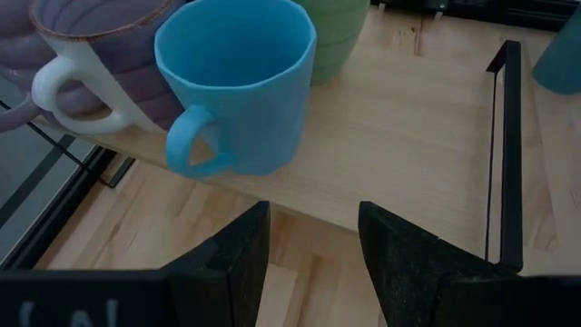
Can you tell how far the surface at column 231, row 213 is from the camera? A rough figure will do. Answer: The camera is 36 centimeters from the surface at column 231, row 213.
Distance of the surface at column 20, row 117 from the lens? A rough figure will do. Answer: I'd estimate 23 centimeters.
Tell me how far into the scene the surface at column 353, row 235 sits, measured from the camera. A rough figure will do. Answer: Looks like 20 centimeters.
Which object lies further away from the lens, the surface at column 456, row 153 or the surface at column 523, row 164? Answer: The surface at column 523, row 164 is deeper.
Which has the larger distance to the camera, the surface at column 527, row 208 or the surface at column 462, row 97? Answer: The surface at column 527, row 208 is further away.
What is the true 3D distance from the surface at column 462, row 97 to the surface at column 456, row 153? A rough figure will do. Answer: They're about 6 centimeters apart.
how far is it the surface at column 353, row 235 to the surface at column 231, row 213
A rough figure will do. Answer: Close to 20 centimeters.
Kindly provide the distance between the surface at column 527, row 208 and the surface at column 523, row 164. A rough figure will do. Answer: Just about 7 centimeters.
